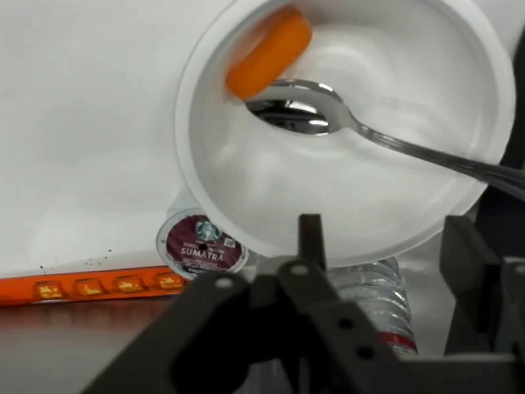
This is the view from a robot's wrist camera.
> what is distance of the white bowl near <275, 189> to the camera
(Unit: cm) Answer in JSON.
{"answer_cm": 29.1}
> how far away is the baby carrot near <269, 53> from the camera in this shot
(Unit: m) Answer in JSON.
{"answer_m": 0.239}
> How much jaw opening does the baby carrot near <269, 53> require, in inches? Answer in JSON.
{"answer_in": 0.7}
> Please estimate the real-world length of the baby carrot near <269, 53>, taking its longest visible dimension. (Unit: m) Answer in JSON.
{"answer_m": 0.051}
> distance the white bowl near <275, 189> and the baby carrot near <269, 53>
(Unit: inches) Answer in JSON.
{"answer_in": 3.3}
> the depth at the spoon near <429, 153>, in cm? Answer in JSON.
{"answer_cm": 26.2}
